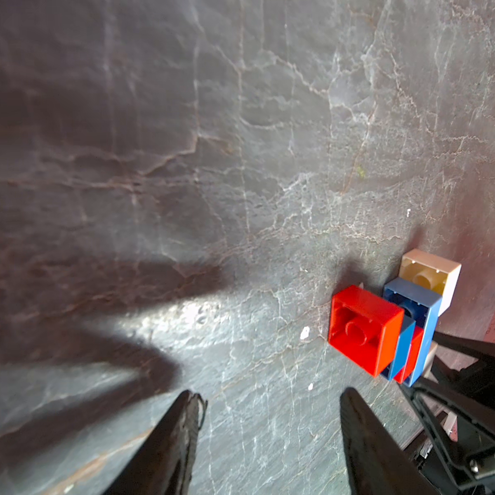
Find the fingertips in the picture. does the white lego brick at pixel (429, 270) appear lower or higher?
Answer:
Higher.
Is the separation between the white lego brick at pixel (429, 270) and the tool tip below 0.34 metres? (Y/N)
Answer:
Y.
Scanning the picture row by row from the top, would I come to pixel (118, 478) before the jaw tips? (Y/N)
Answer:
N.
